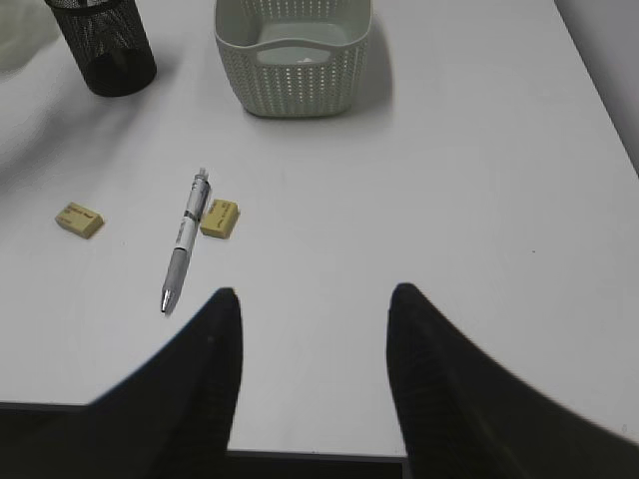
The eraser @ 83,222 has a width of 2.3 cm.
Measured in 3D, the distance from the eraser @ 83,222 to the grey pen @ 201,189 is 9.8 cm.
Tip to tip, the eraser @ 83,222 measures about 3.4 cm.
